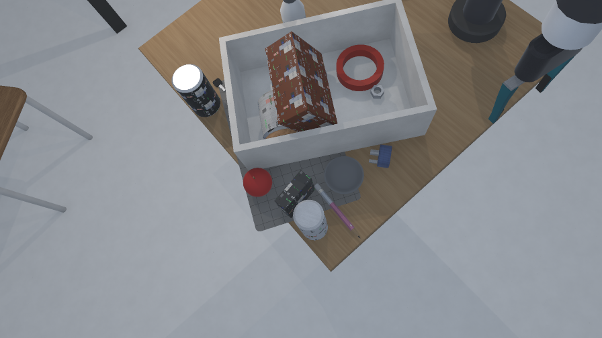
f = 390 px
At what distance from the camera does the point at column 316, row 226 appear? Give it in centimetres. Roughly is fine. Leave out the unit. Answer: 66
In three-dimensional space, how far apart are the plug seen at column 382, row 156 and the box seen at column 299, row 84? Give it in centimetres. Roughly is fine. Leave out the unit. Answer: 22
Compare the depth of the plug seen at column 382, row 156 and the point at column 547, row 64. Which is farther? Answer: plug seen at column 382, row 156
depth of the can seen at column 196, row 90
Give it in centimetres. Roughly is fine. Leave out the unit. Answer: 79
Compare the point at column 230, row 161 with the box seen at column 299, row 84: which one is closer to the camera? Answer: box seen at column 299, row 84
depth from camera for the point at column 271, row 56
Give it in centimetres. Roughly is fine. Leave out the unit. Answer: 76
